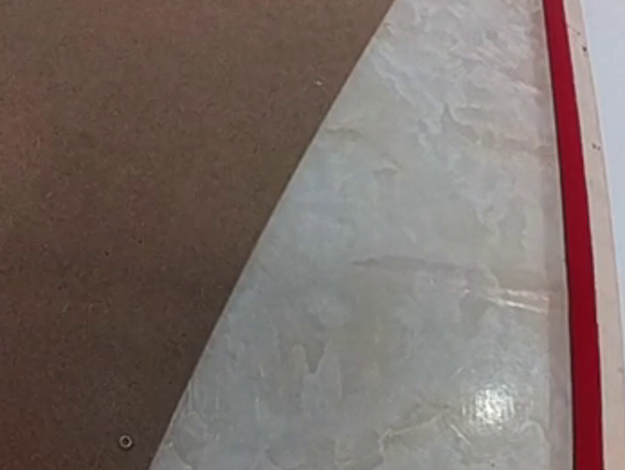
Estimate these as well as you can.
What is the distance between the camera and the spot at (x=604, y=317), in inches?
Depth: 10.5 in.
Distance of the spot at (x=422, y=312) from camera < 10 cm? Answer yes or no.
No.
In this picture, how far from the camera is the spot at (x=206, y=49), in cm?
Maybe 27.9 cm.
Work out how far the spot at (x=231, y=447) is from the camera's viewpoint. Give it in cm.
It's about 21.5 cm away.
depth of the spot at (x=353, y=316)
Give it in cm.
Approximately 25.0 cm.
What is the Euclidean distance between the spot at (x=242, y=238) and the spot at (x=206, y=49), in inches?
It's about 3.7 in.
